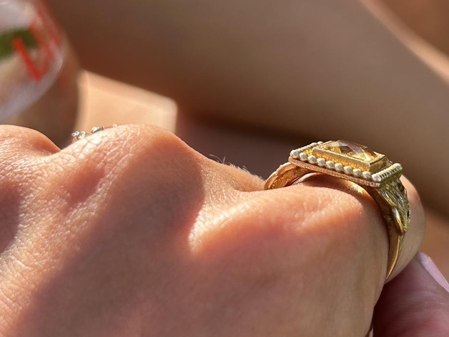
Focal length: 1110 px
depth of the square bezel setting at (347,162)
[a] 14.2 in
[b] 68.2 in
[c] 6.4 in
[d] 31.1 in
Answer:
c
Looking at this photo, what's the depth of the spot at pixel (80,177)?
[a] 19.0 in
[b] 5.7 in
[c] 10.4 in
[d] 34.6 in
Answer:
b
Can you tell how far the gold metal band at (378,194) is from the camera?
[a] 4.3 in
[b] 6.3 in
Answer:
b
Please tell me the depth of the small silver ring at (84,134) as seen from the camera.
[a] 3.1 in
[b] 6.1 in
Answer:
b
How far back from the lens is the gold ring at (357,173)?
[a] 38.9 in
[b] 6.3 in
[c] 11.6 in
[d] 21.2 in
Answer:
b
